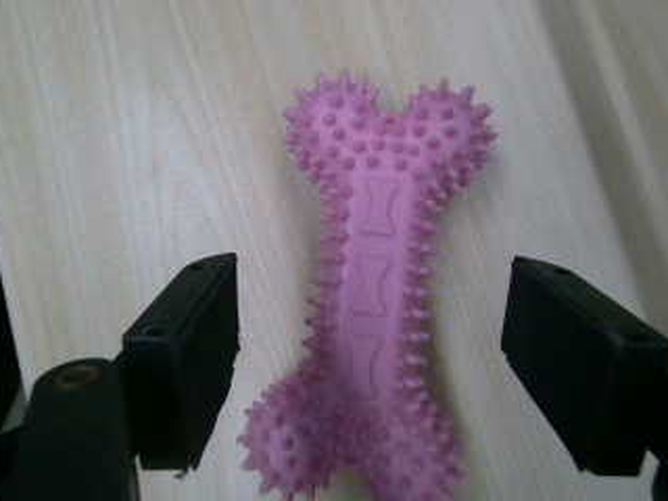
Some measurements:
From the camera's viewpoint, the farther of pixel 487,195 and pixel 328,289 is pixel 487,195.
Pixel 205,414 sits eight centimetres from the camera.
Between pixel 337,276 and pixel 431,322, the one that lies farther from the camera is pixel 431,322.
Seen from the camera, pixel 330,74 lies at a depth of fifteen centimetres.
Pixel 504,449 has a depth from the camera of fourteen centimetres.
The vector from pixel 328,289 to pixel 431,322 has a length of four centimetres.
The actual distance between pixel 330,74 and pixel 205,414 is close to twelve centimetres.
